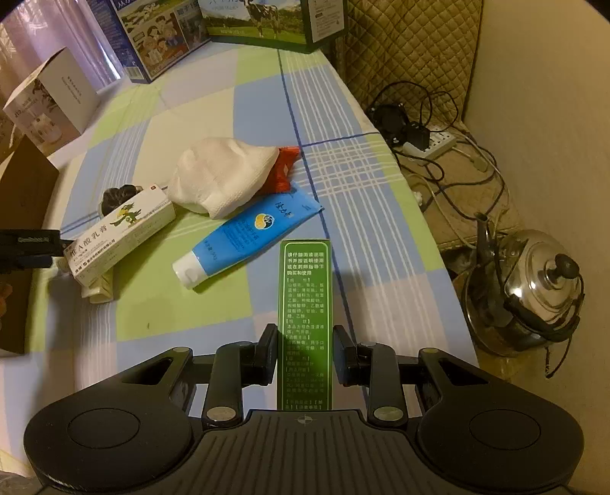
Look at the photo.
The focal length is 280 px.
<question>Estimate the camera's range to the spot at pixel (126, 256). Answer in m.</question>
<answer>around 0.268 m</answer>
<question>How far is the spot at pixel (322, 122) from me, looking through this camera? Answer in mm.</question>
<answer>around 308 mm</answer>
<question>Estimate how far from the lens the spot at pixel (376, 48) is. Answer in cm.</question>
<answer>around 49.8 cm</answer>
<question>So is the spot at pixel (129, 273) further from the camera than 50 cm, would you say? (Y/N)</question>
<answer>N</answer>
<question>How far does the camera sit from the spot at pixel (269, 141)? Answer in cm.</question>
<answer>around 30.5 cm</answer>
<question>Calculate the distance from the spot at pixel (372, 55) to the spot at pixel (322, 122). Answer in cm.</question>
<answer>around 39.8 cm</answer>
